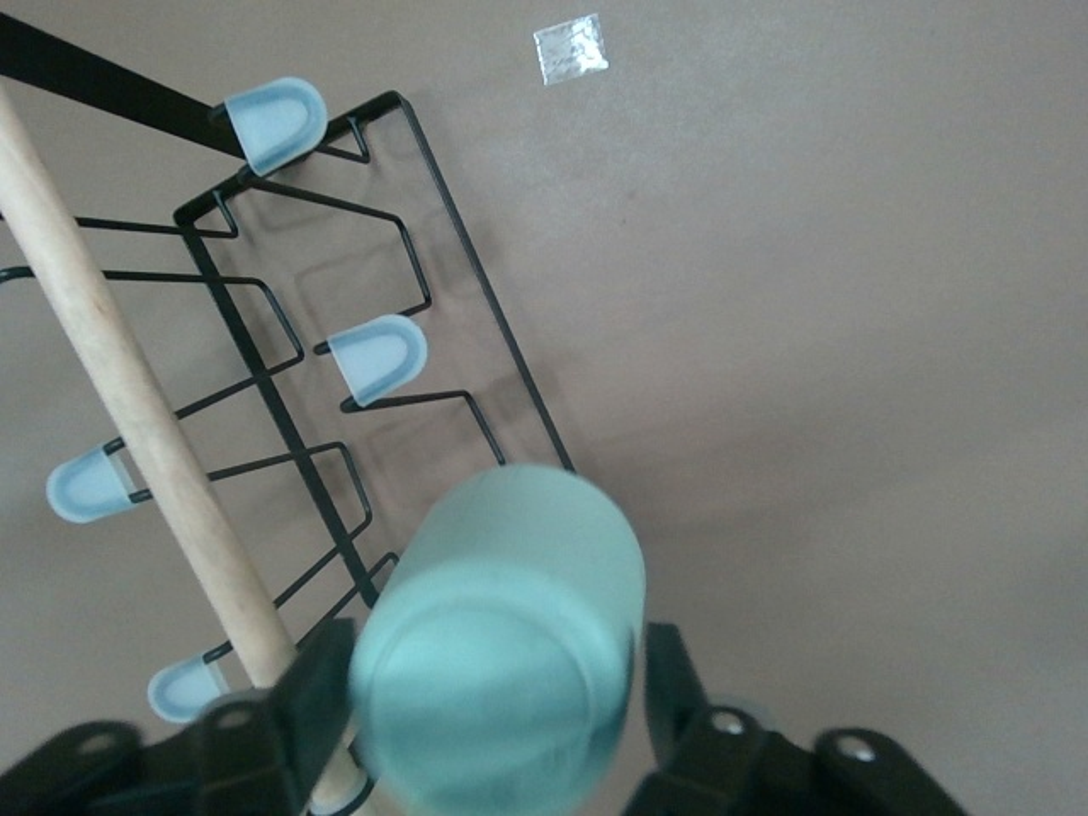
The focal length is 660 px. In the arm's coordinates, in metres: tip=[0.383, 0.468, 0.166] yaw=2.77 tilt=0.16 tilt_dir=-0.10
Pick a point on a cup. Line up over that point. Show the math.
Cup: at (502, 657)
Going straight down, the gripper lands at: (505, 650)
Gap right in the image ≈ 0.006 m
Gap up in the image ≈ 0.015 m
Image right, in the arm's axes = (cos(yaw), sin(yaw)) = (cos(2.77), sin(2.77)) = (-0.932, 0.363)
Image up, in the arm's axes = (-sin(yaw), cos(yaw)) = (-0.363, -0.932)
Move = gap right × image right + gap up × image up = 0.006 × (-0.932, 0.363) + 0.015 × (-0.363, -0.932) = (-0.011, -0.012) m
Goal = tip + move = (0.383, 0.468) + (-0.011, -0.012) = (0.372, 0.456) m
Length of the move = √((-0.011)² + (-0.012)²) = 0.016 m
Lined up before moving (within 0.02 m)? 0.016 < 0.02, so yes
